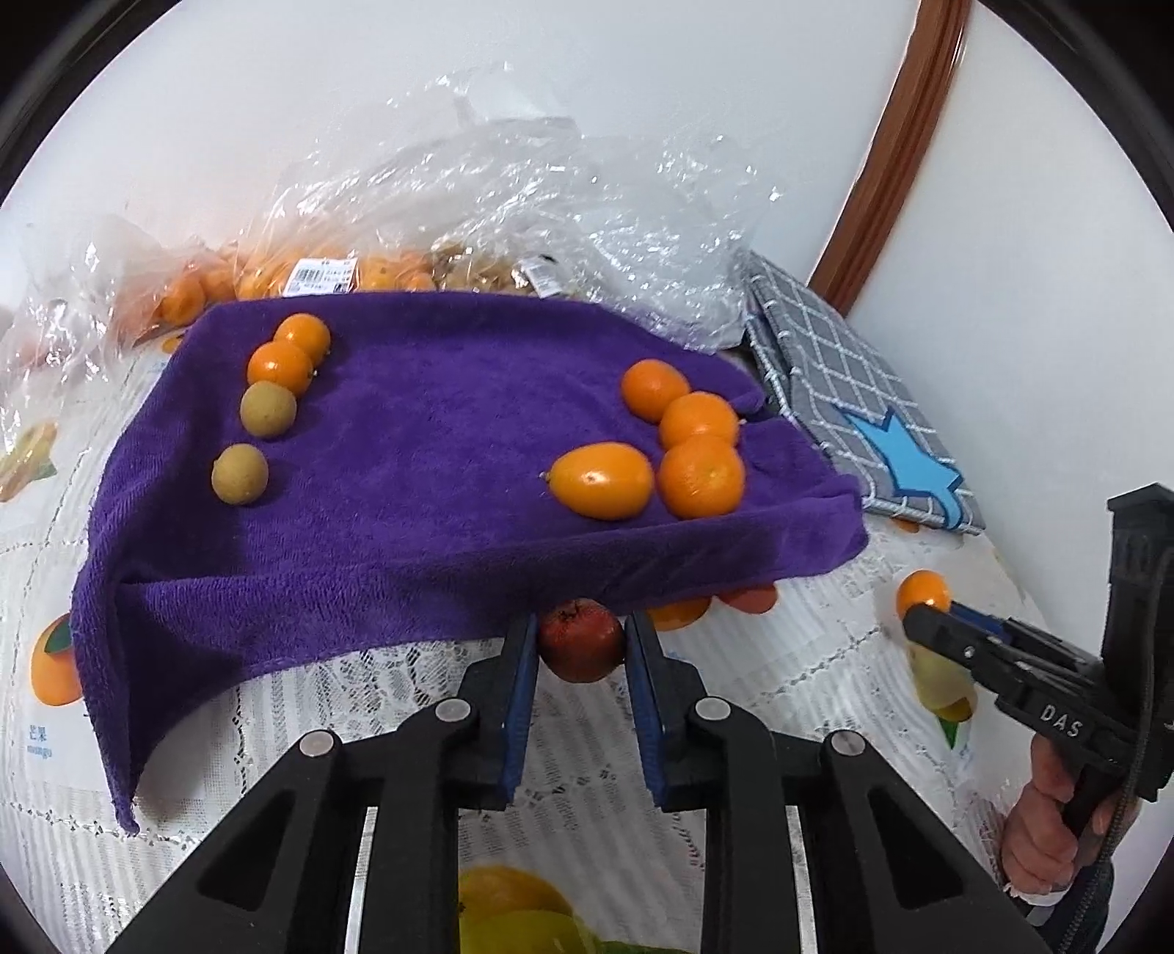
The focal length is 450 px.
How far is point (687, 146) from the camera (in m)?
0.216
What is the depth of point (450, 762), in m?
0.066
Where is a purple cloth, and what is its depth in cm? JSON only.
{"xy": [405, 518], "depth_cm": 16.4}
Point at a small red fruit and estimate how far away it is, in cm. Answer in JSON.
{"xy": [580, 634], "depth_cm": 11.2}
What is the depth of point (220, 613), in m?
0.088
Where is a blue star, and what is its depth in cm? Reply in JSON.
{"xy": [919, 475], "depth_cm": 30.5}
